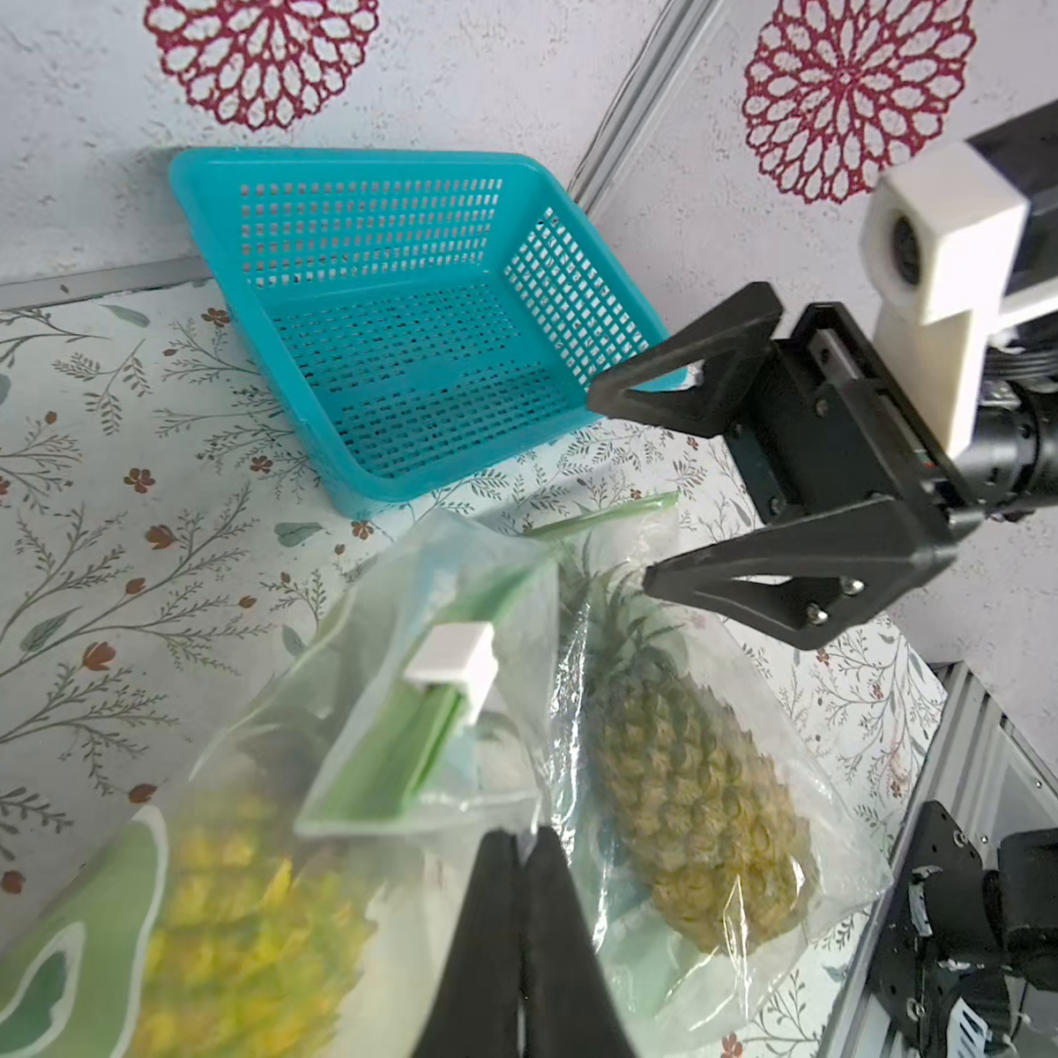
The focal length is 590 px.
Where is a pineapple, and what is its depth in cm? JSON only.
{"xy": [712, 831], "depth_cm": 33.0}
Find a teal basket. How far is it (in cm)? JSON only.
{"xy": [436, 302], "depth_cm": 57.6}
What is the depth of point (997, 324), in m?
0.160
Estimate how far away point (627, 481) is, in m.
0.557
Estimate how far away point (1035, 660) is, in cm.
66.2
